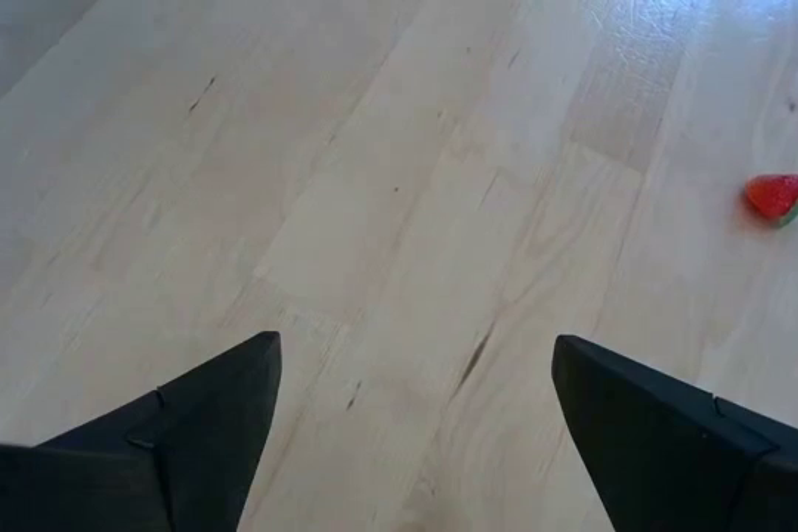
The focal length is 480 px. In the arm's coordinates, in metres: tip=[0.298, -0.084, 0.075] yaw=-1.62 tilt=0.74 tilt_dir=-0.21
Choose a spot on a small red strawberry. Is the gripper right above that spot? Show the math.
Small red strawberry: at (779, 194)
Going straight down, the gripper lands at: (366, 398)
Error right in the picture ≈ 0.194 m
Error up in the picture ≈ 0.093 m
Picture right, in the arm's axes = (cos(yaw), sin(yaw)) = (cos(-1.62), sin(-1.62)) = (-0.049, -0.999)
Picture up, in the arm's axes = (-sin(yaw), cos(yaw)) = (0.999, -0.049)
Move = error right × picture right + error up × picture up = 0.194 × (-0.049, -0.999) + 0.093 × (0.999, -0.049) = (0.083, -0.198) m
New position = tip + move = (0.298, -0.084) + (0.083, -0.198) = (0.381, -0.282) m
Length of the move = √(0.083² + (-0.198)²) = 0.215 m
Lined up (within 0.02 m)? 0.215 ≥ 0.02, so no
